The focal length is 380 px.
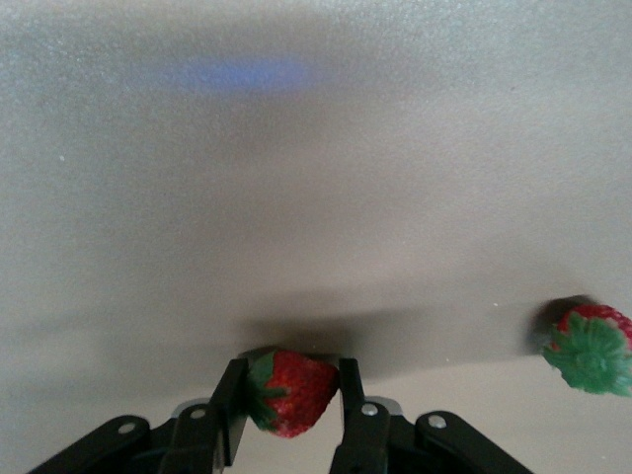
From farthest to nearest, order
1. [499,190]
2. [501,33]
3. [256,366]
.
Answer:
[256,366]
[499,190]
[501,33]

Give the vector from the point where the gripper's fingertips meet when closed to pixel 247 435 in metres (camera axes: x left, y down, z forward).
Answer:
(0.024, 0.036, 0.021)

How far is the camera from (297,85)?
106mm

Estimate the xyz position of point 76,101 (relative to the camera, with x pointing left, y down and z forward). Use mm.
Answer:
(68, -39, 106)

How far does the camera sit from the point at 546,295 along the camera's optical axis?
14.5cm

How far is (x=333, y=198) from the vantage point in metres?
0.123

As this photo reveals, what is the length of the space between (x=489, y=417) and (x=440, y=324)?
6.7 cm

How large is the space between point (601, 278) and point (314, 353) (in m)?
0.113

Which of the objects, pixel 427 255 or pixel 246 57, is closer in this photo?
pixel 246 57

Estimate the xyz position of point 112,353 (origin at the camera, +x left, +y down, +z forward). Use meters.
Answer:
(0.085, 0.047, 0.155)

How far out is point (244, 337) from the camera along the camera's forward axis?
5.99 inches

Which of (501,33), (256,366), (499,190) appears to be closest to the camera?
(501,33)

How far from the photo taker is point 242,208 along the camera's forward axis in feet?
0.408

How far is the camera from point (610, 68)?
0.105 meters

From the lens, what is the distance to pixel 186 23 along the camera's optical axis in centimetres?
9.7

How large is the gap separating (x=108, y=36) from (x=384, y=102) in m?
0.075

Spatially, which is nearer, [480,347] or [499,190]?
[499,190]

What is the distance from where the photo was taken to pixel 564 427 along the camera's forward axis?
18.5cm

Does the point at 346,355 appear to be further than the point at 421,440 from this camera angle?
Yes

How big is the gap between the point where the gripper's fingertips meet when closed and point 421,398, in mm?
60

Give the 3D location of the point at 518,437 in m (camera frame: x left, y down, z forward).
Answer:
(-0.100, 0.099, 0.189)

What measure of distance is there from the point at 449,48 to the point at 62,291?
0.499ft

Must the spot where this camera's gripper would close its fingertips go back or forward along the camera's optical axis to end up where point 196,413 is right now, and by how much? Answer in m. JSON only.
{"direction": "back", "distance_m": 0.049}

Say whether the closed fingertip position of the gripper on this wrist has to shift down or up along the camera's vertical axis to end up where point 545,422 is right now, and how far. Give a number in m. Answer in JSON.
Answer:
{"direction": "down", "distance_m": 0.029}

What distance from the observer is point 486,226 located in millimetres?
129

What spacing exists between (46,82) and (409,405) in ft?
0.596

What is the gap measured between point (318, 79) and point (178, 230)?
6.6 centimetres
